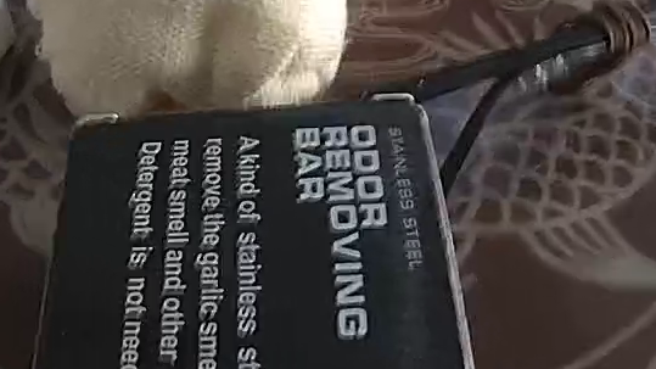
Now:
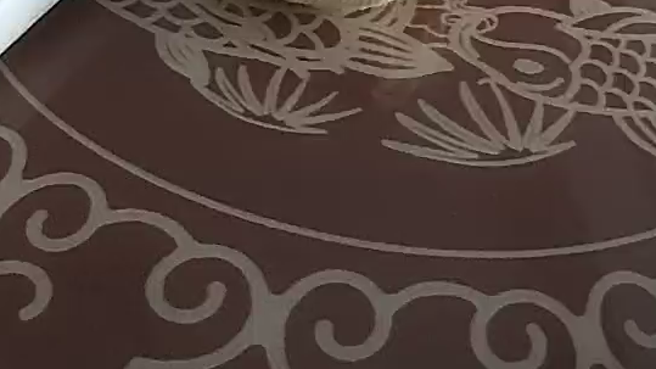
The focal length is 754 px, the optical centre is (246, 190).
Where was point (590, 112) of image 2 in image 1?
[494, 233]
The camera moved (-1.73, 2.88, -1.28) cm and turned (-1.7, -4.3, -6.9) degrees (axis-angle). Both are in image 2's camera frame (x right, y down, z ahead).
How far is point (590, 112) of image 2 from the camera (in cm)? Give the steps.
In image 1: (494, 233)
Lens distortion: too large to triangulate
Depth ≈ 15.7 cm
